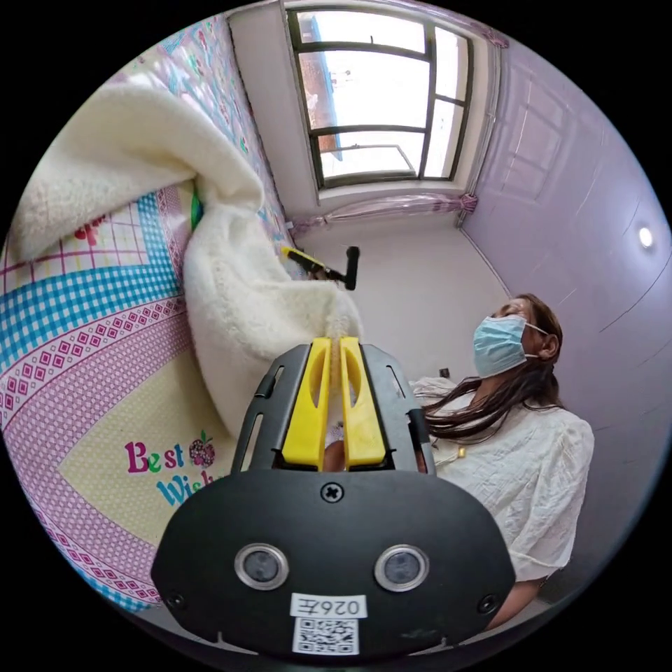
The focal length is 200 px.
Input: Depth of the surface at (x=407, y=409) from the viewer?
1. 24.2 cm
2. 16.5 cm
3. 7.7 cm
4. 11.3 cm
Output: 3
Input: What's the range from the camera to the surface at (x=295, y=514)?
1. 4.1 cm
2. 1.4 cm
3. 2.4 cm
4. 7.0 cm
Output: 1
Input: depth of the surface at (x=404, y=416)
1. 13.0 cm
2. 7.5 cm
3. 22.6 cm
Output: 2
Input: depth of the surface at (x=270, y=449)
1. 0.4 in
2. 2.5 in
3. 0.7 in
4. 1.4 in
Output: 2
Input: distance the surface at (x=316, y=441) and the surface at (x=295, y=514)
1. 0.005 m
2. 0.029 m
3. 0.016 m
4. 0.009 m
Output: 2
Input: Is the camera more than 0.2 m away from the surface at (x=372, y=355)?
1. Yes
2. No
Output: 2
